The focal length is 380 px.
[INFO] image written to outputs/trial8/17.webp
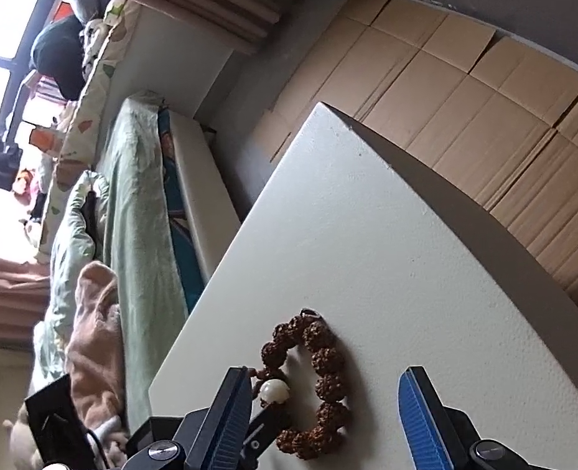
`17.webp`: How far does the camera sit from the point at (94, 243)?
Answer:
0.950 meters.
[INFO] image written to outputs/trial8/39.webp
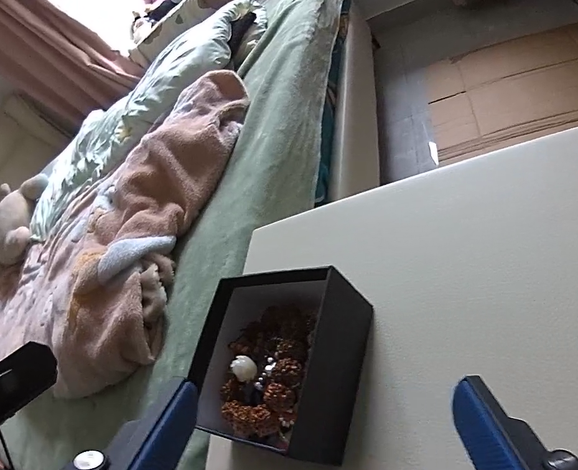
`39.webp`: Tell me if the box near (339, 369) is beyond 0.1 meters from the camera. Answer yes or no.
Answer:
Yes.
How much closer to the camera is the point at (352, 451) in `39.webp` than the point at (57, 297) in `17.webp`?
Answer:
0.756 meters.
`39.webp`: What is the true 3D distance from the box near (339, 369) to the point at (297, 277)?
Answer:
0.066 meters.
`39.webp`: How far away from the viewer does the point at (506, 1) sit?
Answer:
1.154 meters.
